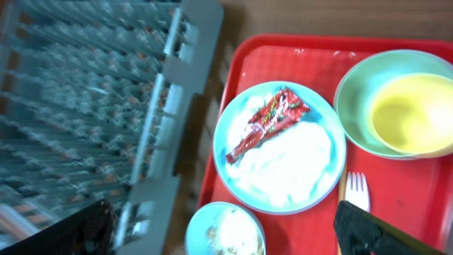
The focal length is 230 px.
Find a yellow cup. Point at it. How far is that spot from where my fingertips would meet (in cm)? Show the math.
Where the fingertips would meet: at (223, 211), depth ~ 9.5 cm
Yellow cup: at (417, 89), depth ~ 21.2 cm
Forward = object depth - fingertip depth = 21.2 - 9.5 = 11.7 cm
Right of the fingertips ~ 18.1 cm
Down from the fingertips ~ -7.0 cm
Straight-line distance = sqrt(forward**2 + right**2 + down**2) = sqrt(11.7**2 + 18.1**2 + (-7.0)**2) = 22.7 cm
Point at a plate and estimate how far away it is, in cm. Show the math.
Position in the image: (321, 115)
Edge pixels: (279, 81), (279, 214)
Apparent size = 214 - 81 = 133 px
True size ~ 18.6 cm
Distance = focal length * true size / apparent size = 230 * 18.6 / 133 = 32.2 cm
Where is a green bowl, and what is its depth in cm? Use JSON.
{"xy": [392, 64], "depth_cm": 26.4}
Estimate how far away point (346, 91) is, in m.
0.273
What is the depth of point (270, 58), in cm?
35.8
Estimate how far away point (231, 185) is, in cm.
34.3
